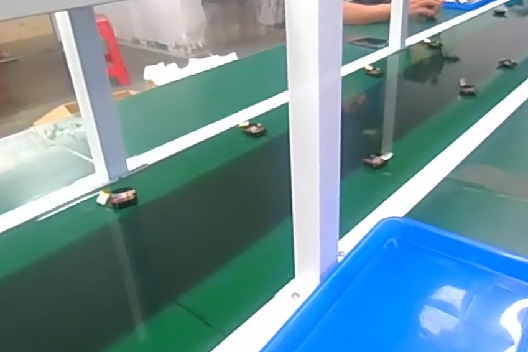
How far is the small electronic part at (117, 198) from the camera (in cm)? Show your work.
Endpoints: (96, 201), (137, 197)
True size ≈ 6.6 cm
Apparent size = sqrt((137 - 96)^2 + (201 - 197)^2) = 41 px
Focal length ≈ 490 px
Distance = focal length * true size / apparent size = 490 * 6.6 / 41 = 78.9 cm
